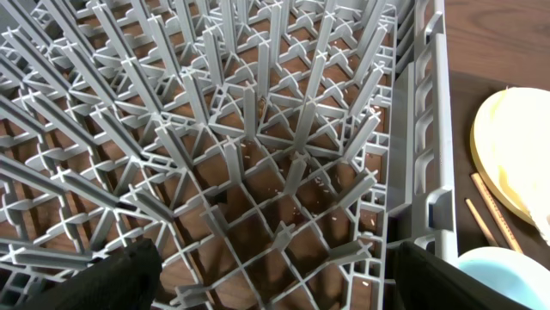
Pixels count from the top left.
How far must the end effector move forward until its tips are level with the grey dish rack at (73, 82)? 26.3 cm
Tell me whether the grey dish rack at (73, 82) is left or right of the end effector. left
